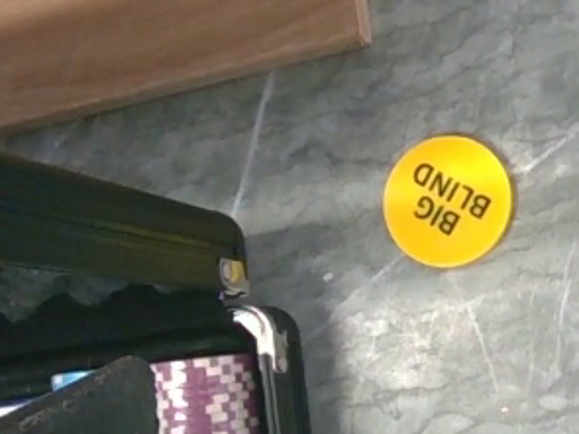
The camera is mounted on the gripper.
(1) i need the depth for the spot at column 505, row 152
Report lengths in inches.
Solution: 12.4 inches
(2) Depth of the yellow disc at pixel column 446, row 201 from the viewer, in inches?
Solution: 12.6 inches
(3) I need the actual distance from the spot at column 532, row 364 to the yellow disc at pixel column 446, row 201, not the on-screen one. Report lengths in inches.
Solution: 2.7 inches
